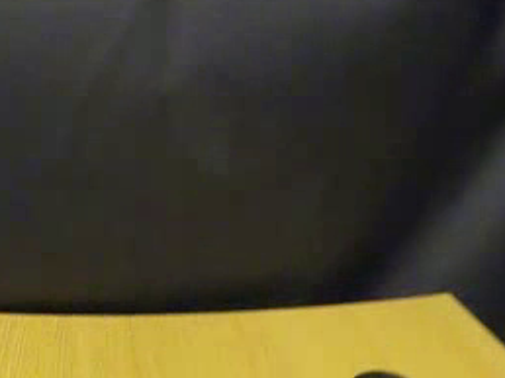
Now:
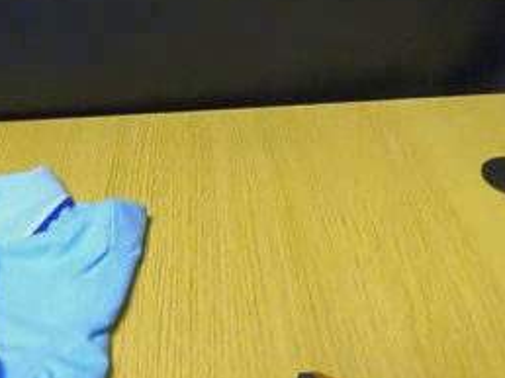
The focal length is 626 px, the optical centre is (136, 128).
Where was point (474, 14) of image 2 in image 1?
[353, 226]
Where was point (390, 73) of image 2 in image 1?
[262, 280]
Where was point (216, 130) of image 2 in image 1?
[77, 336]
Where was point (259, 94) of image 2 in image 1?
[125, 299]
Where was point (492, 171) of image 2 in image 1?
out of view
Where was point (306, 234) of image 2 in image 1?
out of view
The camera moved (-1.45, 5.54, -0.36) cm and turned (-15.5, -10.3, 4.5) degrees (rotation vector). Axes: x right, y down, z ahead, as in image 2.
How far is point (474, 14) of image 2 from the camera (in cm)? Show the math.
In image 1: (353, 226)
Lens distortion: too large to triangulate
Estimated depth ≈ 52.7 cm
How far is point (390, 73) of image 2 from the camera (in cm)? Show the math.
In image 1: (262, 280)
Lens distortion: too large to triangulate
Estimated depth ≈ 55.9 cm
